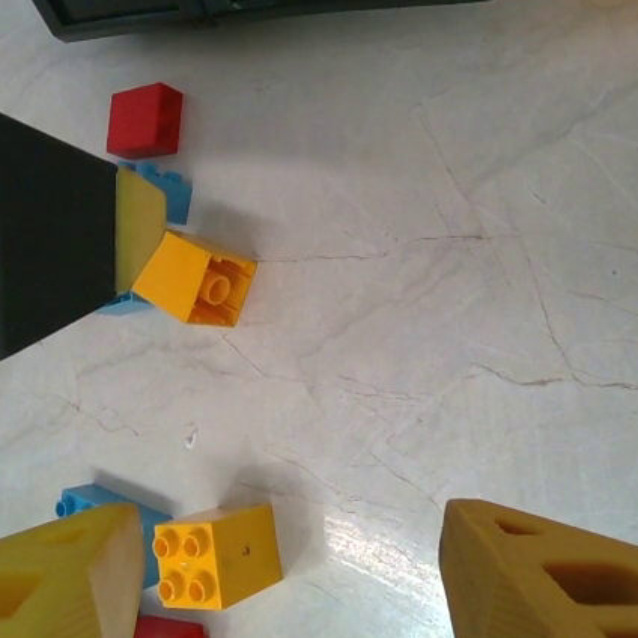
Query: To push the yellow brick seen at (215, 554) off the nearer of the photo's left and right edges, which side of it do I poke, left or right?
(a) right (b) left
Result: a
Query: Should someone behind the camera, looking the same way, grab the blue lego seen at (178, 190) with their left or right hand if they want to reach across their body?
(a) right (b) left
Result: a
